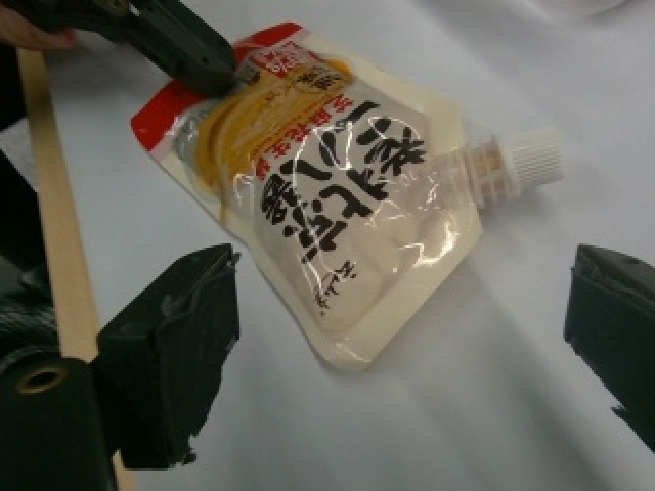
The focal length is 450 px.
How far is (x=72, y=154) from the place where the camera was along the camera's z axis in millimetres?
230

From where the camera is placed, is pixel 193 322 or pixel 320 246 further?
pixel 320 246

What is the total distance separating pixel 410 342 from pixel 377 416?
0.082 feet

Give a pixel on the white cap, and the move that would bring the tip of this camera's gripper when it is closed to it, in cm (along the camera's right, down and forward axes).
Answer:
(529, 156), offset (4.5, -3.4, 2.2)

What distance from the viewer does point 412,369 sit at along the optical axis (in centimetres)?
14.0

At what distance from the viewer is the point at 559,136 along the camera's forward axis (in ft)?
0.507

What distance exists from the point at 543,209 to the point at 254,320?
4.26 inches

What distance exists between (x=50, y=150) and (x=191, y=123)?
9.4cm

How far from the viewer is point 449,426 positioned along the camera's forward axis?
130 millimetres

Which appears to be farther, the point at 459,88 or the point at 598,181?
the point at 459,88

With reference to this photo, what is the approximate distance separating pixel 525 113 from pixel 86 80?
0.226m

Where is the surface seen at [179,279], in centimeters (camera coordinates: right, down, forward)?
(-2.6, 0.6, 8.2)

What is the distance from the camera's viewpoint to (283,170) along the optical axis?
0.161 metres

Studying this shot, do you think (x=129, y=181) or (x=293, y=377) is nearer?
(x=293, y=377)

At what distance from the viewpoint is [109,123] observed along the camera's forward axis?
0.232 metres

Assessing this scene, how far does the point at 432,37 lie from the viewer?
19.2 cm

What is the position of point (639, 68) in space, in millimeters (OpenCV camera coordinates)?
(116, -66, 155)

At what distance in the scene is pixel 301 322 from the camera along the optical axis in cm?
15.3
